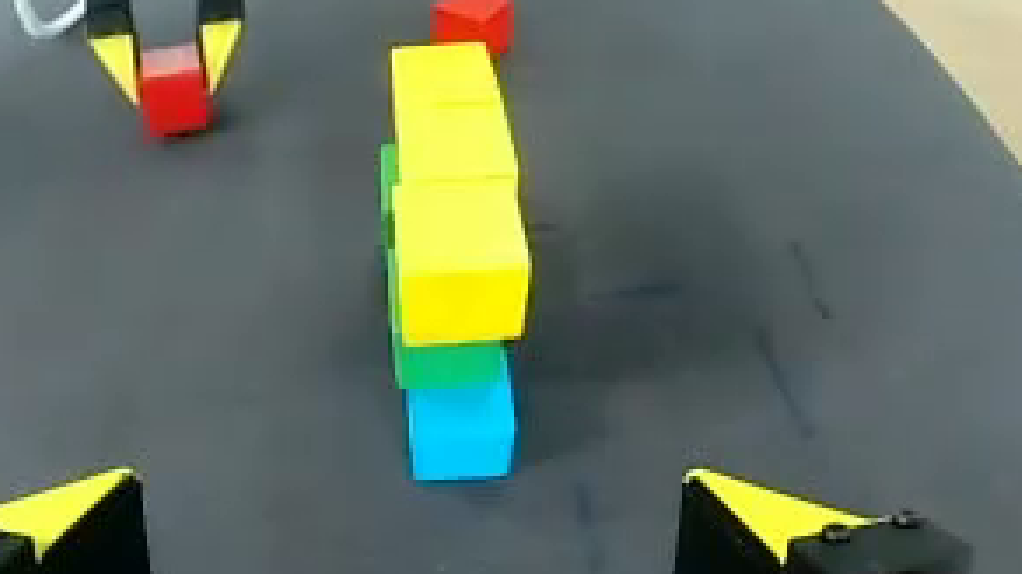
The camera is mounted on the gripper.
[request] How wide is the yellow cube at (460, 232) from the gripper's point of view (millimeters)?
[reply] Close to 31 mm.
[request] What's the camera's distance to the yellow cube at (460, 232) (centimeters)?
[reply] Somewhere near 17.5 cm.
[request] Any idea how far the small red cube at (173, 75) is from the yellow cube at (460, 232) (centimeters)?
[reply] The distance is about 20.5 cm.
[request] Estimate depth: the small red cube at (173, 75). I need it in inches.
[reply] The depth is 12.6 in.
